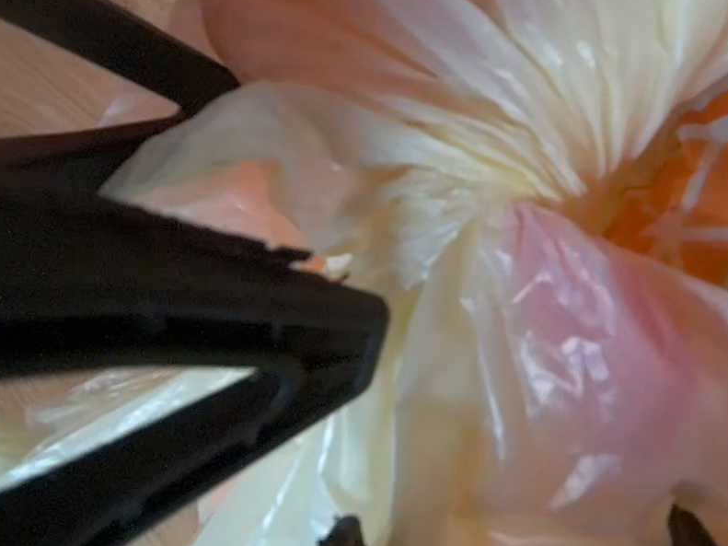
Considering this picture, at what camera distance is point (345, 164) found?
9.6 cm

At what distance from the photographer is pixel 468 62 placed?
0.086 m

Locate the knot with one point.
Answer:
(542, 192)

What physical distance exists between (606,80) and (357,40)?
0.128ft

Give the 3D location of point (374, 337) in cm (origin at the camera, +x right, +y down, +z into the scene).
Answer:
(0.2, 0.8, 8.7)

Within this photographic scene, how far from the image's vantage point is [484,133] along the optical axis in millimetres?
85

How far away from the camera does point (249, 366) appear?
0.250 ft

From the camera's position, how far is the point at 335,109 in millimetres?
97

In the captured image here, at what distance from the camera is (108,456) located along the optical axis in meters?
0.082

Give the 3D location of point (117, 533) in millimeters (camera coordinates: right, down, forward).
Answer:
(-26, 26, 82)

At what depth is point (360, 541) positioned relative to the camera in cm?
9.6

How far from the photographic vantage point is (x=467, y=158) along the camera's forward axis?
0.285 ft
